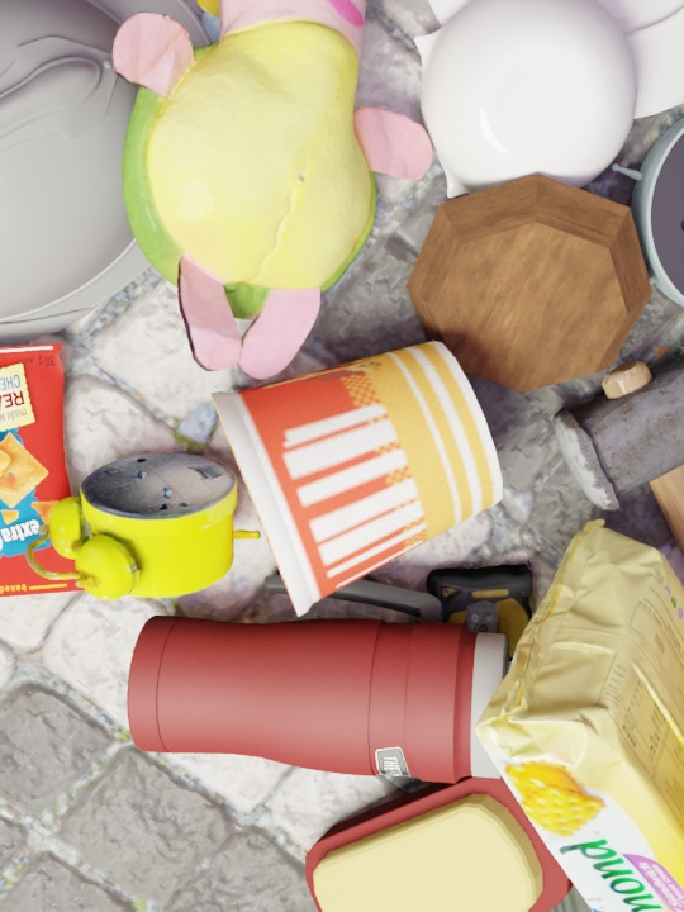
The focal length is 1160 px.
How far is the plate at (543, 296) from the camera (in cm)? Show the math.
Edges: (408, 285), (650, 285)
Real span parallel to the image plane ≈ 12.9 cm
Span in pixels = 650 - 408 = 242 px
Depth = focal length · real span / span in pixels = 1160 · 12.9 / 242 = 61.8 cm
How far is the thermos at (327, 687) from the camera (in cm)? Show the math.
Edges: (128, 671), (507, 671)
Real span parallel to the image plane ≈ 20.9 cm
Span in pixels = 507 - 128 = 379 px
Depth = focal length · real span / span in pixels = 1160 · 20.9 / 379 = 64.0 cm
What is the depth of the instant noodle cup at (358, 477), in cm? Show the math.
Edges: (255, 510), (486, 419)
Real span parallel to the image plane ≈ 13.2 cm
Span in pixels = √((486 - 255)² + (510 - 419)²) = 248 px
Depth = focal length · real span / span in pixels = 1160 · 13.2 / 248 = 61.7 cm
